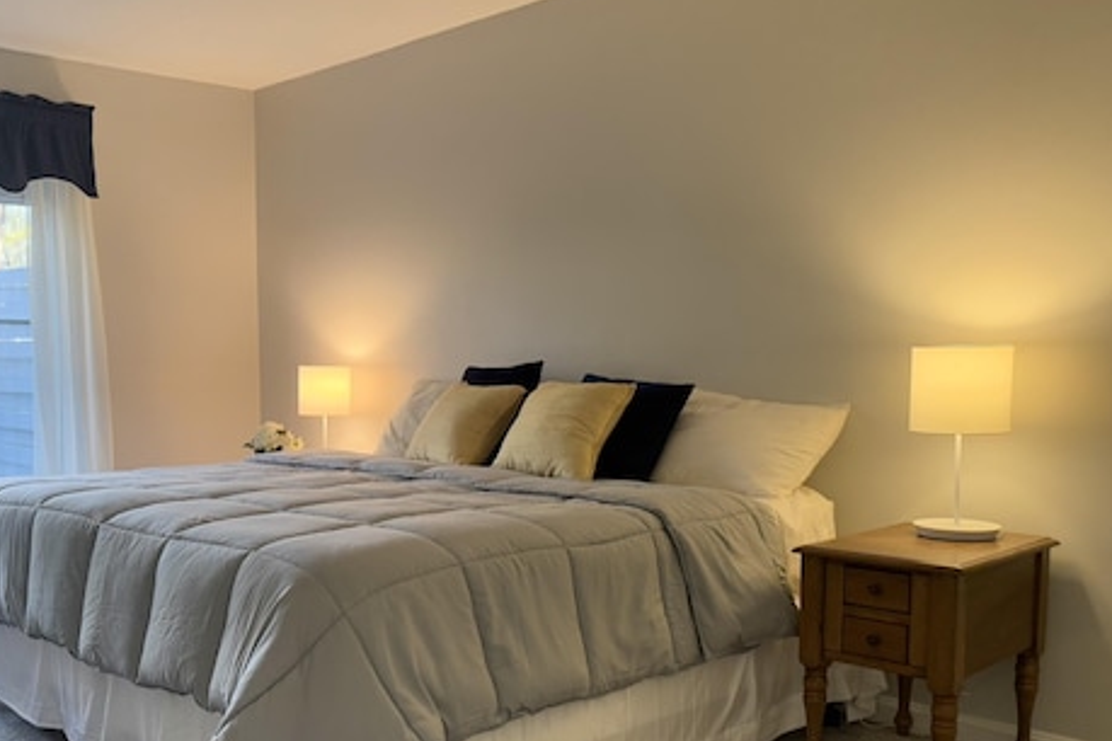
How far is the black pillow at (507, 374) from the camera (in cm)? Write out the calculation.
Edge pixels: (461, 381), (542, 374)
Real size ≈ 30.8 cm
Apparent size = sqrt((542 - 461)^2 + (381 - 374)^2) = 81 px
Focal length ≈ 1140 px
Depth = focal length * real size / apparent size = 1140 * 30.8 / 81 = 433.5 cm
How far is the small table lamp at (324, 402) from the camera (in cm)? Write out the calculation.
Edge pixels: (324, 364), (324, 449)
Real size ≈ 37.7 cm
Apparent size = 449 - 364 = 85 px
Depth = focal length * real size / apparent size = 1140 * 37.7 / 85 = 505.6 cm
